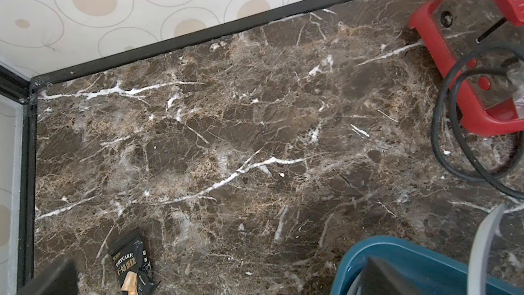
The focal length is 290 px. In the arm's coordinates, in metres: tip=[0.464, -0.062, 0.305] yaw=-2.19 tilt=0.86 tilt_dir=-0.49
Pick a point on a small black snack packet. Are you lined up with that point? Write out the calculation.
Small black snack packet: at (129, 256)
Going straight down, the gripper lands at: (254, 243)
Offset right in the image ≈ -0.154 m
Offset up in the image ≈ -0.013 m
Image right, in the arm's axes = (cos(yaw), sin(yaw)) = (cos(-2.19), sin(-2.19)) = (-0.580, -0.814)
Image up, in the arm's axes = (-sin(yaw), cos(yaw)) = (0.814, -0.580)
Move = offset right × image right + offset up × image up = -0.154 × (-0.580, -0.814) + (-0.013) × (0.814, -0.580) = (0.079, 0.133) m
New position = tip + move = (0.464, -0.062) + (0.079, 0.133) = (0.543, 0.071) m
Length of the move = √(0.079² + 0.133²) = 0.155 m
Lined up (within 0.02 m)? 0.155 ≥ 0.02, so no
